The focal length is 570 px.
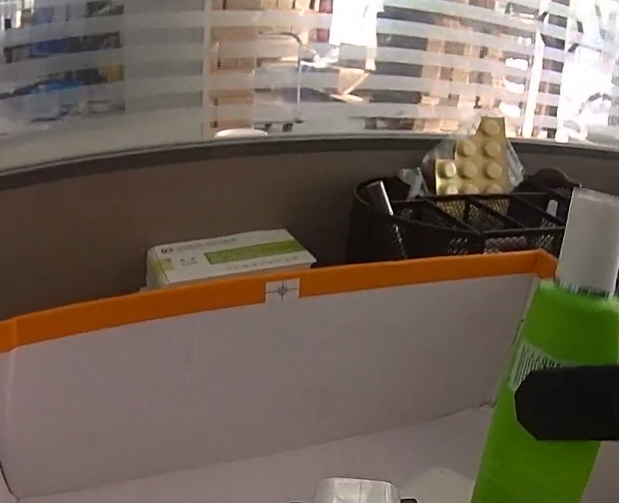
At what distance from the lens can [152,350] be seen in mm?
234

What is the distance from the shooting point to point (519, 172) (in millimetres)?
439

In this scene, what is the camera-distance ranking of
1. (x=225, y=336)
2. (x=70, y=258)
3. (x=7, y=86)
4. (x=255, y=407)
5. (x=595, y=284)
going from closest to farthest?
(x=595, y=284)
(x=225, y=336)
(x=255, y=407)
(x=7, y=86)
(x=70, y=258)

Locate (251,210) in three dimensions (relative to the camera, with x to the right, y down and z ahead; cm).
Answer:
(-3.8, -2.8, 37.6)

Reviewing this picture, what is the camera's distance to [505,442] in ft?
0.46

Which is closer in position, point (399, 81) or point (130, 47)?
point (130, 47)

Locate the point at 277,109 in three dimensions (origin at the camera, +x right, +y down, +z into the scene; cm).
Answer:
(-2.2, -9.3, 36.6)

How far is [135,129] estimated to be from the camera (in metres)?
0.33

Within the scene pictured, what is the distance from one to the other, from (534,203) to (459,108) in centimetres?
9.2

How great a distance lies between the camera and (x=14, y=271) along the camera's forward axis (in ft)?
1.06

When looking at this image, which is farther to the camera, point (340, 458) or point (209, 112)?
point (209, 112)

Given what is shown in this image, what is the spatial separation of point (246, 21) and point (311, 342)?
205 millimetres

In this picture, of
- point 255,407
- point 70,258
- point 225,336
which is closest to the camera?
point 225,336

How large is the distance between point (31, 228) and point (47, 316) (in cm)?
13.2

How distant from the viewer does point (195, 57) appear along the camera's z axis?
332mm

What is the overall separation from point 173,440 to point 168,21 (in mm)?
236

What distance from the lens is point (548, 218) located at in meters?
0.41

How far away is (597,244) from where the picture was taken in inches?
4.98

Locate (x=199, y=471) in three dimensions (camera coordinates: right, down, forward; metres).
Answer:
(-0.057, 0.108, 0.270)

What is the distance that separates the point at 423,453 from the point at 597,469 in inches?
3.71

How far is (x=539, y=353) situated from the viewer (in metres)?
0.13

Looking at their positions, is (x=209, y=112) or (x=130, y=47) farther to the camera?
(x=209, y=112)

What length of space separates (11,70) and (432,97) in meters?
0.28
